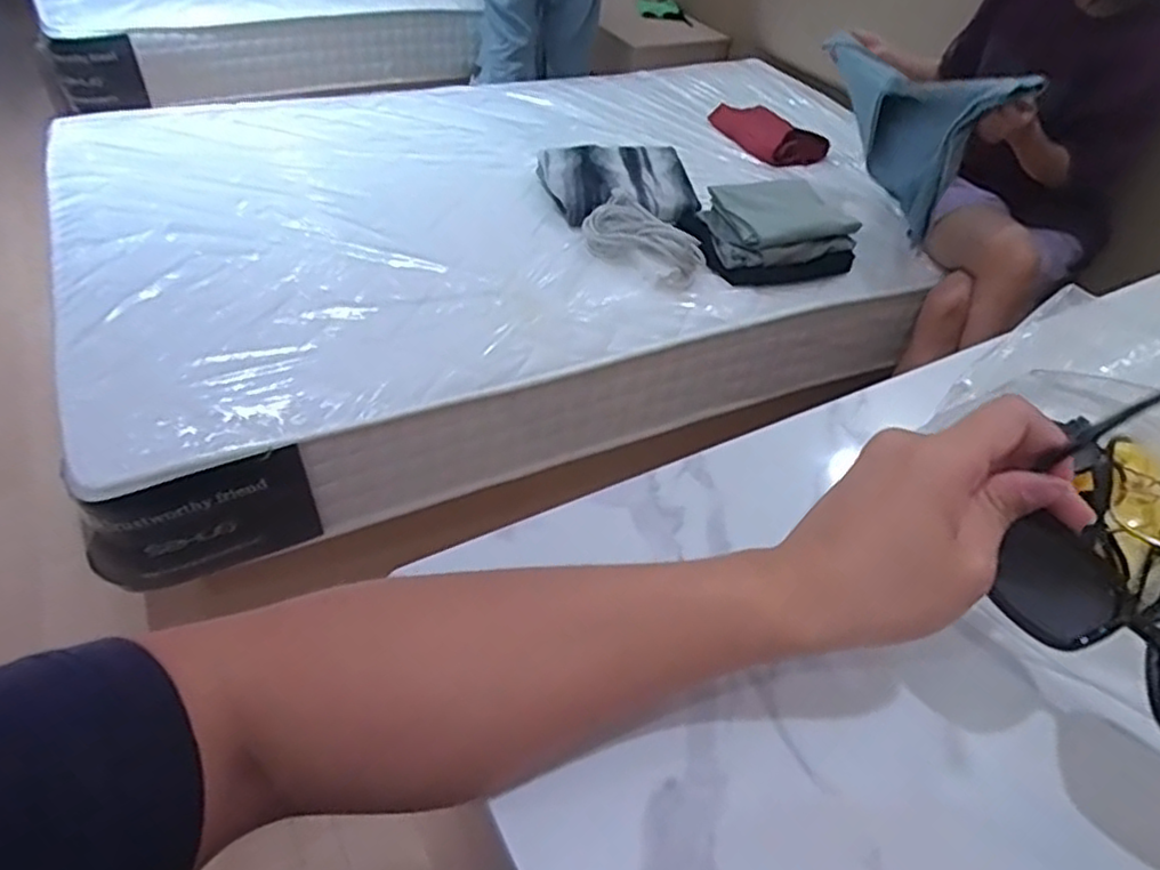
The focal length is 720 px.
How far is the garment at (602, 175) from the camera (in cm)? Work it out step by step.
Opposite edges: (541, 184), (689, 179)
Actual size ≈ 31.1 cm
Size in pixels = √((689 - 541)² + (184 - 179)²) = 148 px
Depth = focal length × actual size / size in pixels = 720 × 31.1 / 148 = 151.3 cm
